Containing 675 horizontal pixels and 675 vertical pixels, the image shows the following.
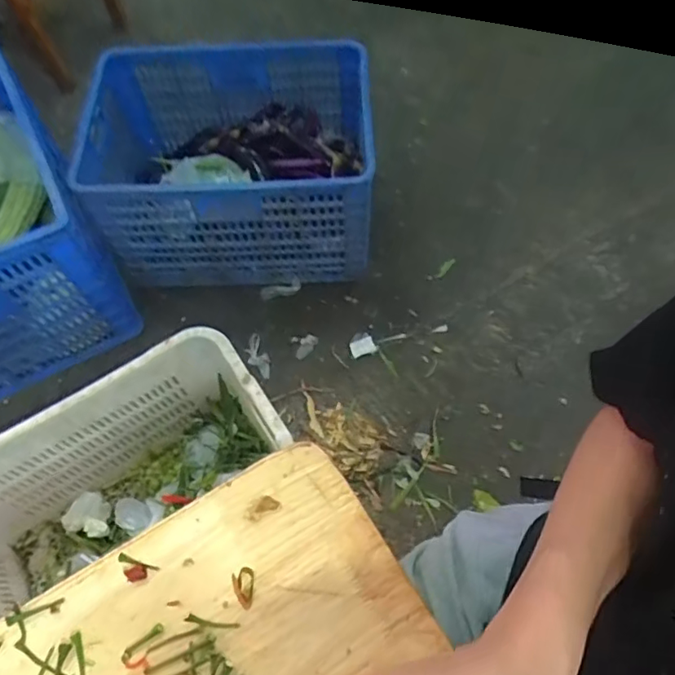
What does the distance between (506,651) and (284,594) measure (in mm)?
158

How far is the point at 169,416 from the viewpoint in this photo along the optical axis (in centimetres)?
112.3

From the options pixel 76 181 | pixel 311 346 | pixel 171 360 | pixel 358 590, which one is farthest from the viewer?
pixel 311 346

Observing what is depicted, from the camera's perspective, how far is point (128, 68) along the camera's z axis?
1302 mm

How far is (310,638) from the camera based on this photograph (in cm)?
35.4

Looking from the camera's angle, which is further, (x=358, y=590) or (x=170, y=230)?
(x=170, y=230)

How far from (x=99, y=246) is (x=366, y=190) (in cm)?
62.3

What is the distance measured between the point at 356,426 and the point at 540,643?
92.7cm

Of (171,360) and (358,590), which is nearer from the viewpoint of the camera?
(358,590)

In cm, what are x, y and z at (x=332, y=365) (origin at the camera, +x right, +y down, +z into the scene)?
(-1.2, 6.5, 126.6)

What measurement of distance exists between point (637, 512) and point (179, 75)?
1368mm

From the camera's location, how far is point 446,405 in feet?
3.98

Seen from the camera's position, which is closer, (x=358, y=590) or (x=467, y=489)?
(x=358, y=590)

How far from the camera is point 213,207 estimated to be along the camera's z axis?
44.20 inches

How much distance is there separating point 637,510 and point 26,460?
97.4 centimetres

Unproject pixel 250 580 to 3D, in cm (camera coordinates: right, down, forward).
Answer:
(-5.8, 16.1, 36.6)

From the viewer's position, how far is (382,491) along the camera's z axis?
3.693 feet

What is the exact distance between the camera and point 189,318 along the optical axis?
139.0cm

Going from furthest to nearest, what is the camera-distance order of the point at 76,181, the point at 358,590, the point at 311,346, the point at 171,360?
the point at 311,346
the point at 76,181
the point at 171,360
the point at 358,590

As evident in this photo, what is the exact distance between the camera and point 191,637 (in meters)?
0.36

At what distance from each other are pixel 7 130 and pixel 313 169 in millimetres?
731

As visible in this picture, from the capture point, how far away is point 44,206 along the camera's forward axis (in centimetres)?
111.7

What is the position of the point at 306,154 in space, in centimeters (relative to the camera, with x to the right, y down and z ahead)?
(-8.0, -46.6, 140.2)
